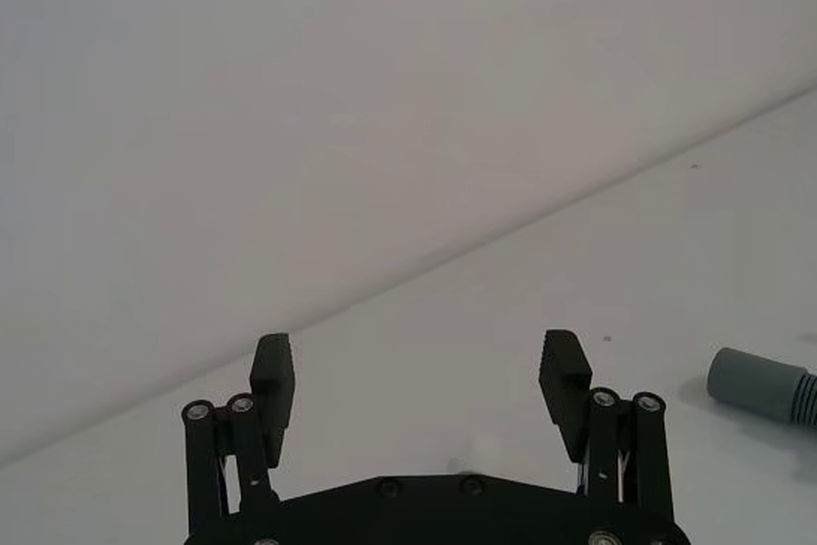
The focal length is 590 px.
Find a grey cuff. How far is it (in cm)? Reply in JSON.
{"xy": [747, 376], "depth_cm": 28.3}
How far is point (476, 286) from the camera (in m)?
0.416
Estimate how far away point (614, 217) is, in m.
0.486
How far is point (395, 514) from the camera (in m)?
0.103
